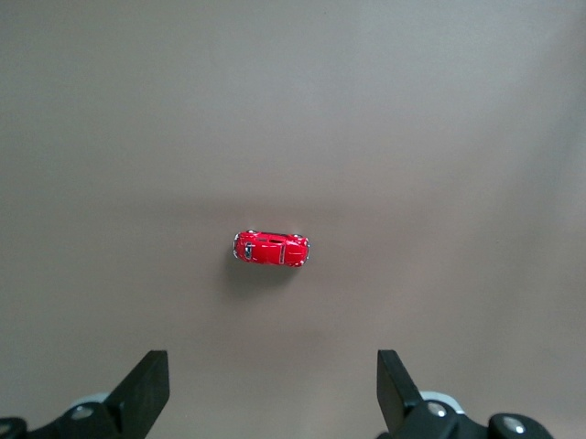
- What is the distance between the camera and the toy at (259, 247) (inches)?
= 20.0
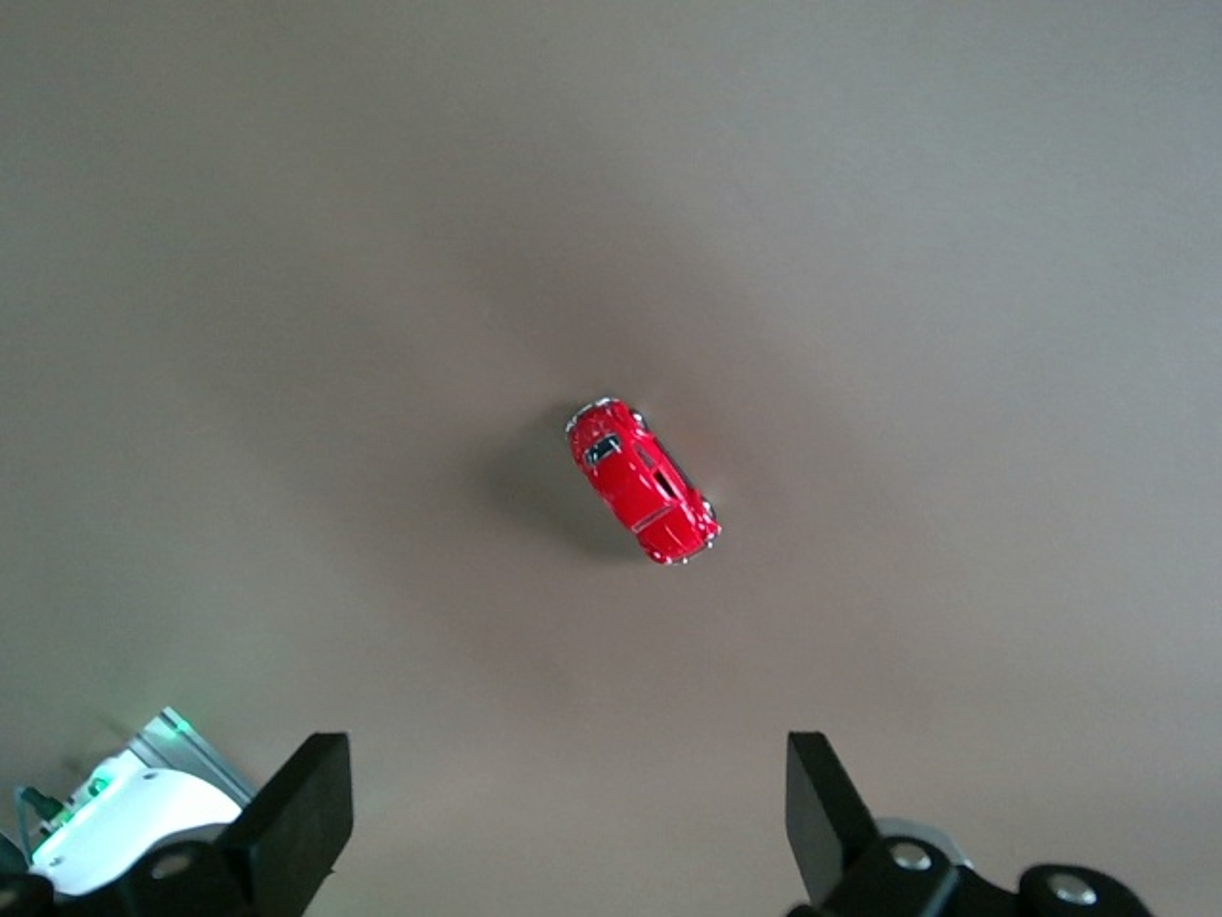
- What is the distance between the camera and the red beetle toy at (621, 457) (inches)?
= 16.4
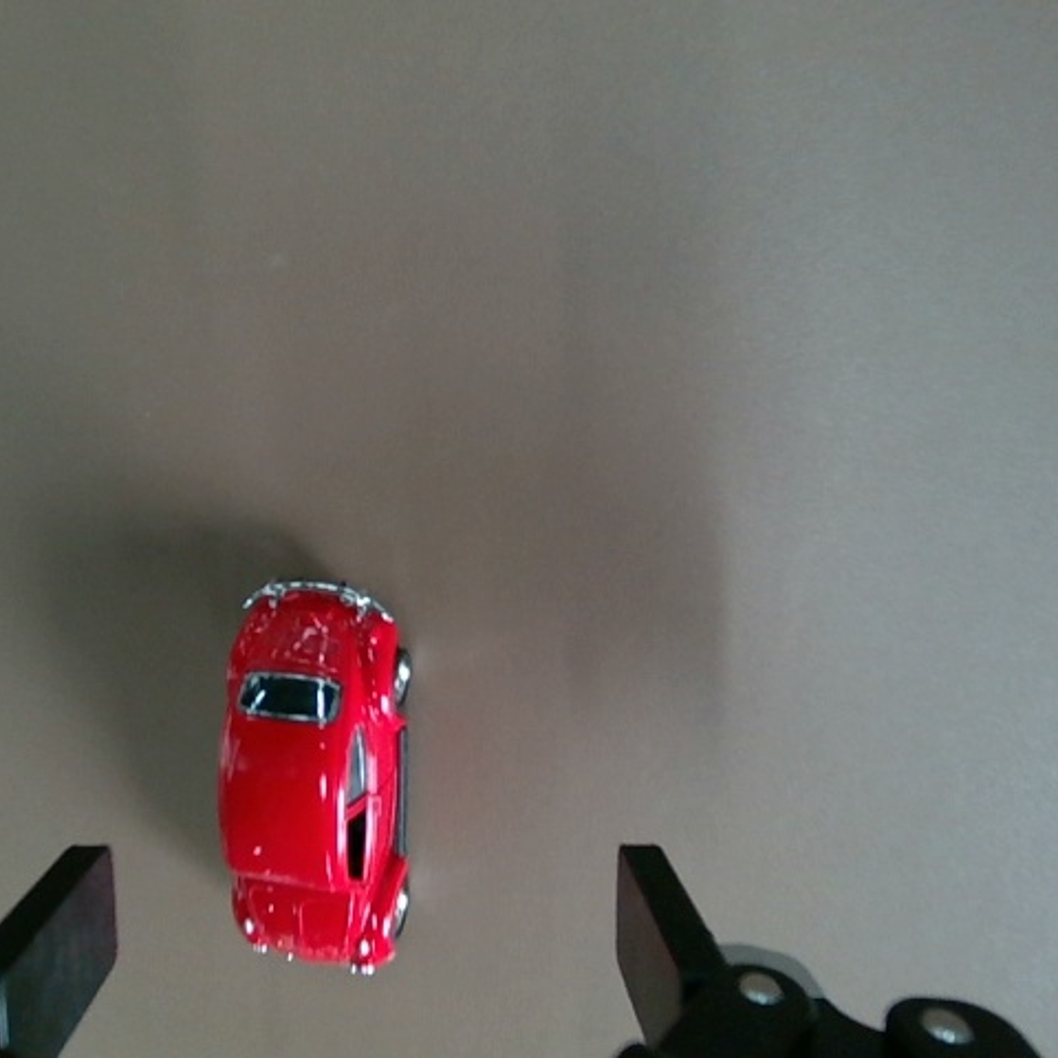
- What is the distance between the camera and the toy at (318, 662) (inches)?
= 8.0
